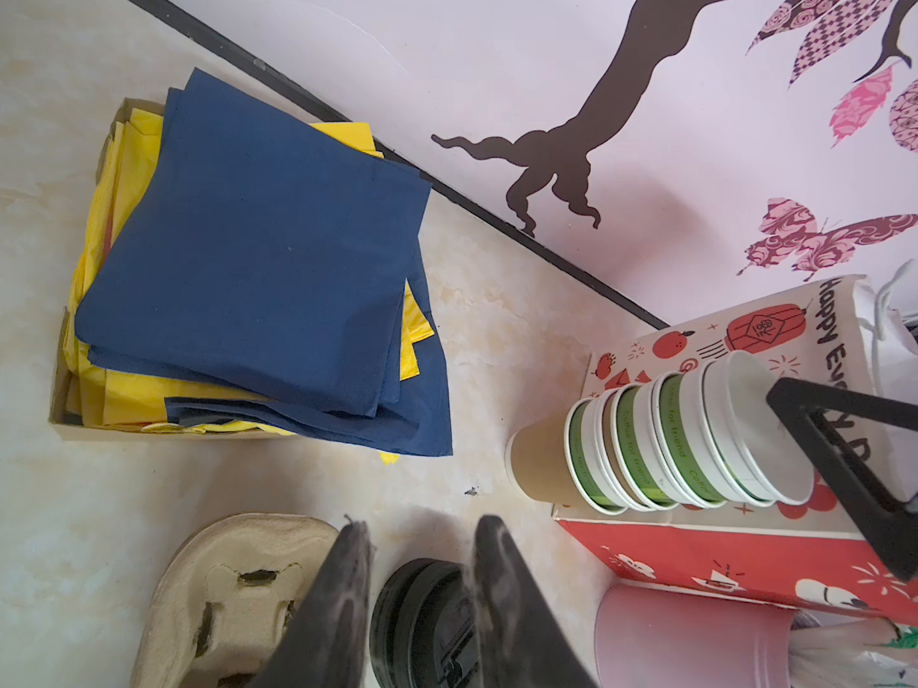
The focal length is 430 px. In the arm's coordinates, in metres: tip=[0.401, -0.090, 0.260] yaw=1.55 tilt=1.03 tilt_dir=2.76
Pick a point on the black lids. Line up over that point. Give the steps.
Black lids: at (416, 606)
Going straight down, the gripper lands at: (250, 541)
Offset right in the picture ≈ 0.120 m
Offset up in the picture ≈ -0.039 m
Picture right, in the arm's axes = (cos(yaw), sin(yaw)) = (cos(1.55), sin(1.55)) = (0.021, 1.000)
Picture up, in the arm's axes = (-sin(yaw), cos(yaw)) = (-1.000, 0.021)
Move = offset right × picture right + offset up × picture up = 0.120 × (0.021, 1.000) + (-0.039) × (-1.000, 0.021) = (0.042, 0.119) m
New position = tip + move = (0.401, -0.090) + (0.042, 0.119) = (0.443, 0.029) m
Length of the move = √(0.042² + 0.119²) = 0.126 m
Lined up before the move (within 0.02 m)? 0.126 ≥ 0.02, so no
